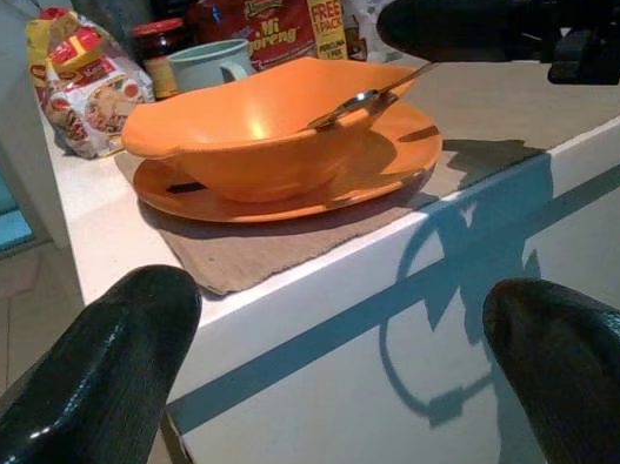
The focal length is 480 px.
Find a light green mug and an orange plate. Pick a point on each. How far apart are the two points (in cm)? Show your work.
Light green mug: pixel (210, 65), depth ≈ 43.4 cm
Orange plate: pixel (400, 148), depth ≈ 33.7 cm
Offset across the image ≈ 18.0 cm
Depth offset = 43.4 - 33.7 = 9.7 cm
Straight-line distance = sqrt(offset across the image^2 + depth offset^2) = sqrt(18.0^2 + 9.7^2) = 20.4 cm
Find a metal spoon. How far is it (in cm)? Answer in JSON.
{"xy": [370, 98], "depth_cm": 21.5}
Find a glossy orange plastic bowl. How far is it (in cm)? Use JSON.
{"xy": [259, 107], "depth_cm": 38.5}
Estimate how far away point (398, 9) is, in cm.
21.7
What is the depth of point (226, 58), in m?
0.436
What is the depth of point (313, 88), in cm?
37.8
